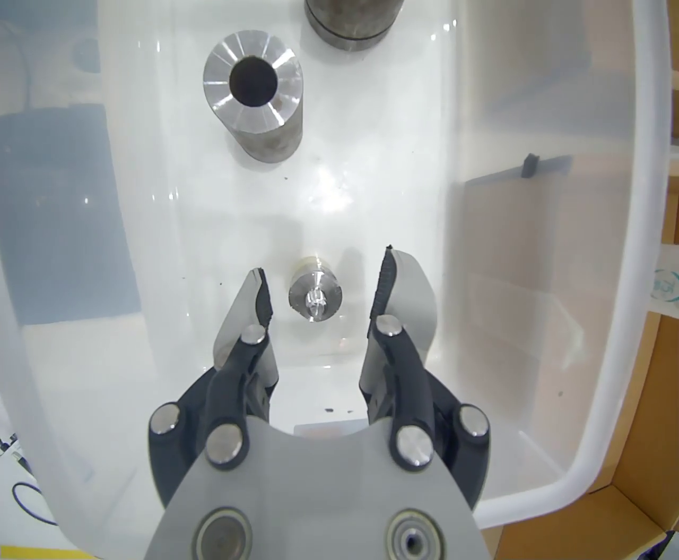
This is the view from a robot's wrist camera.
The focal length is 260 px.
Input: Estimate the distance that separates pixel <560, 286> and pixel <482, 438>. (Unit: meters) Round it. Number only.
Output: 0.07
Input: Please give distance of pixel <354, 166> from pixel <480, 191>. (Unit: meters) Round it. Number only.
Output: 0.07
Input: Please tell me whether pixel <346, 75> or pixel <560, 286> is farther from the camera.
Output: pixel <346, 75>
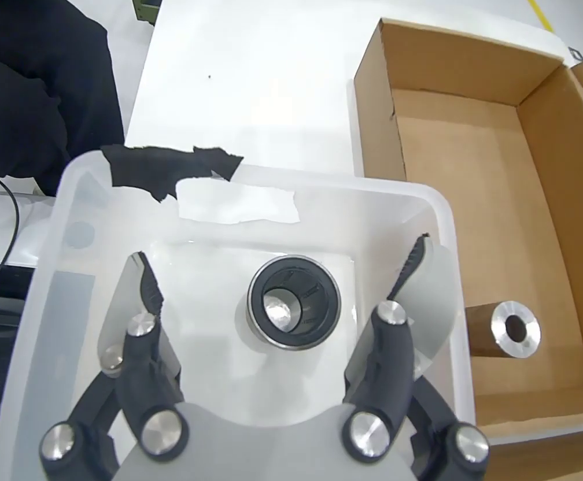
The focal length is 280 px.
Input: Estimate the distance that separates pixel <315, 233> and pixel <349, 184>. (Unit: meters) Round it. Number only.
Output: 0.06
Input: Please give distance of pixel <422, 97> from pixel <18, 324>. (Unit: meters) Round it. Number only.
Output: 0.71
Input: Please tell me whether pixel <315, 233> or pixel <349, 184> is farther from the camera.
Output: pixel <315, 233>
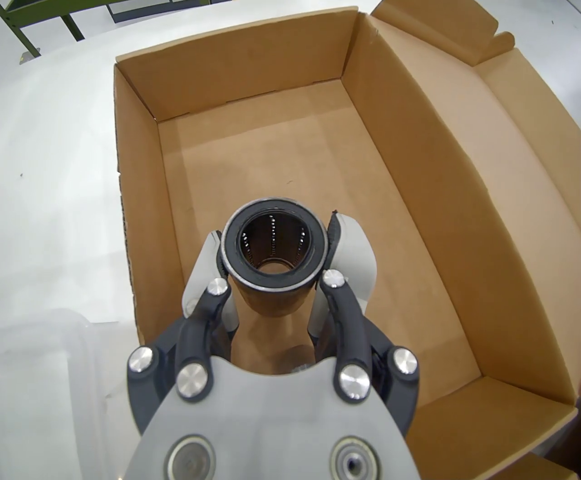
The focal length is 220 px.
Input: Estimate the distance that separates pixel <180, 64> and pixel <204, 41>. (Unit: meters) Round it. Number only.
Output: 0.03
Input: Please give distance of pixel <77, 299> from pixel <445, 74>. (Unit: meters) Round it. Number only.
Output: 0.38
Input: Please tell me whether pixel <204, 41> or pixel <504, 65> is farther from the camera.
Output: pixel <504, 65>
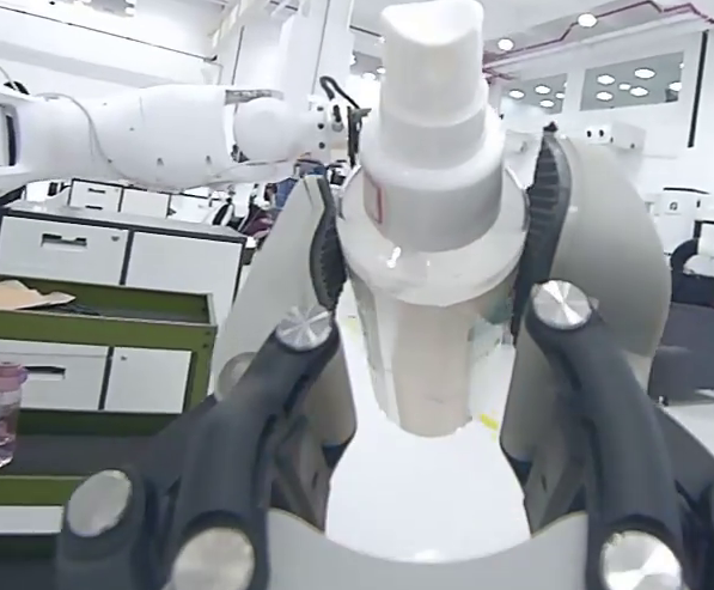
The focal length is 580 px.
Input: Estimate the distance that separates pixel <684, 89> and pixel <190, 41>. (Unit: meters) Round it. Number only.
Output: 6.15
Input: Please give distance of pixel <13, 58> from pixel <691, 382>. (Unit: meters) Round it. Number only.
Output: 8.04
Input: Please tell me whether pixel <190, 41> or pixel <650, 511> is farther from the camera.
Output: pixel <190, 41>
